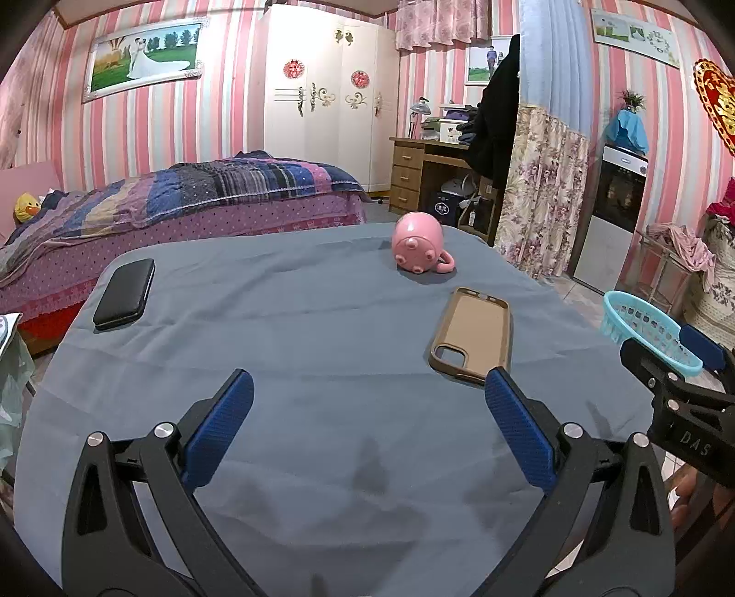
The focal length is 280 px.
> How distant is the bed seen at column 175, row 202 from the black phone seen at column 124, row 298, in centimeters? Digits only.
85.6
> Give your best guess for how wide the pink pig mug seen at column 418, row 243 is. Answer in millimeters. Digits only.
78
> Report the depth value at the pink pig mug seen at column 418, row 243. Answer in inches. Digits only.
15.1
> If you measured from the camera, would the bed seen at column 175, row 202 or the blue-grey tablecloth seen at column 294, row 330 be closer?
blue-grey tablecloth
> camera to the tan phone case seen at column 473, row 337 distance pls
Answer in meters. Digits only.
0.282
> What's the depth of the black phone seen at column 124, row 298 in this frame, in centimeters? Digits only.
27.3
